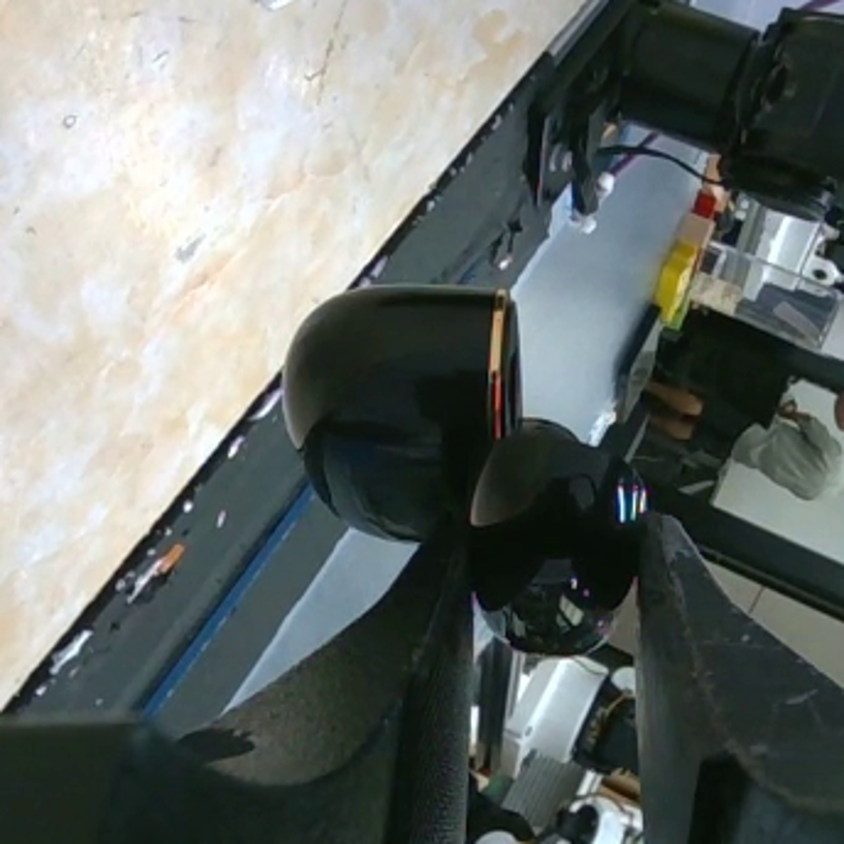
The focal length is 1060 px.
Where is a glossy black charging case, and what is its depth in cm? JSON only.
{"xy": [398, 401], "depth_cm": 13.0}
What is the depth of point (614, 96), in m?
0.512
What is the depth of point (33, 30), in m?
0.187
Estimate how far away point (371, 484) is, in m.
0.136
